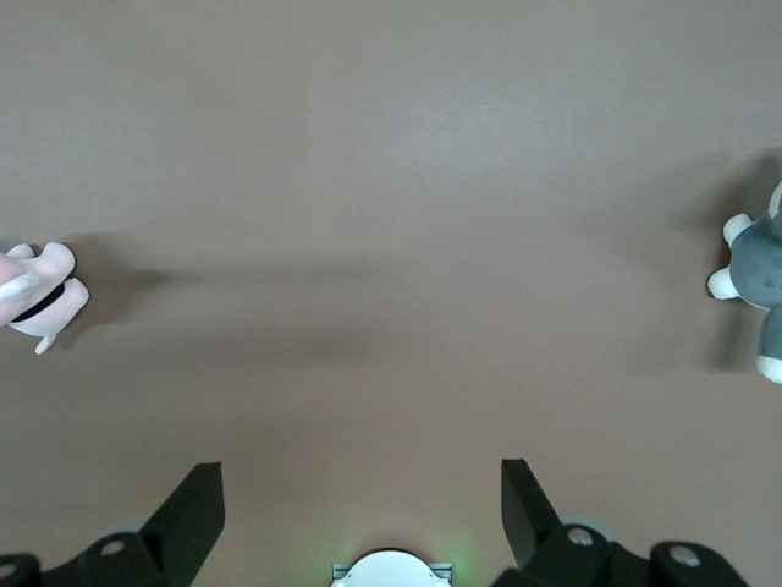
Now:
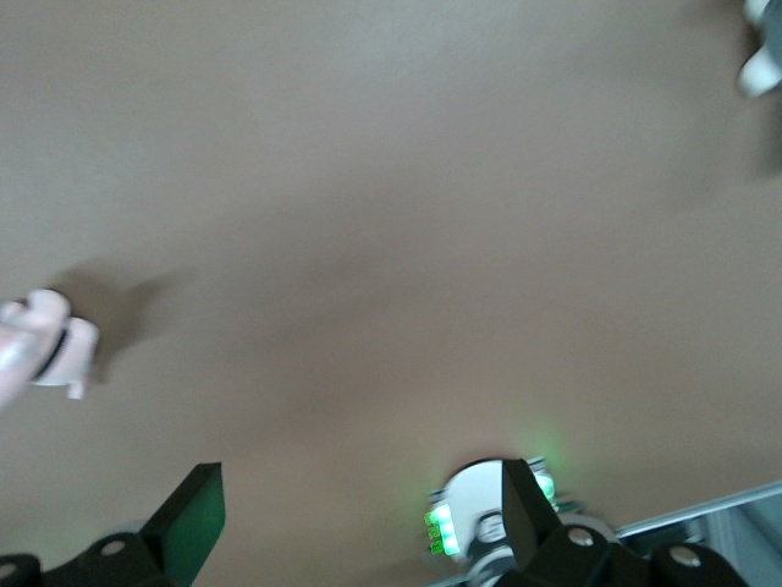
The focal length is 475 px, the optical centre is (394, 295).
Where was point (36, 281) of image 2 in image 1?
[55, 234]
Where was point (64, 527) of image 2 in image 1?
out of view
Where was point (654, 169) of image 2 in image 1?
[625, 330]
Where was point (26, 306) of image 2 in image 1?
[34, 251]
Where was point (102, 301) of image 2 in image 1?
[105, 272]
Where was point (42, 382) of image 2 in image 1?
[17, 325]
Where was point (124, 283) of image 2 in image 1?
[134, 264]
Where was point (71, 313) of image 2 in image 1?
[72, 273]
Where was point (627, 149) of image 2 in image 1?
[607, 306]
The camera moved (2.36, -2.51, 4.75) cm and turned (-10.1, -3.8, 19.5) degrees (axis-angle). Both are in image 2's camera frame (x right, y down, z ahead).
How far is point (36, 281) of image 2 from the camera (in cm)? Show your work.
Same point in image 1: (55, 234)
Lens distortion: small
With the camera's turn undone = (55, 234) rotated by (10.1, 3.8, -19.5) degrees = (80, 263)
Parallax in x = 80 − 36 = 44 px
Pixels from centre = 80 − 394 = -314 px
Depth = (focal length × move right − pixels from centre × move ahead) ÷ parallax = (475 × 2.36 − (-314) × 4.75) ÷ 44 = (1121 − (-1491.5)) ÷ 44 = 2612.5 ÷ 44 = 59.4 cm
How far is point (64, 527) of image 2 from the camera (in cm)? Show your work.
Same point in image 1: out of view, so can't triangulate
Depth by eye ≈ 75.9 cm
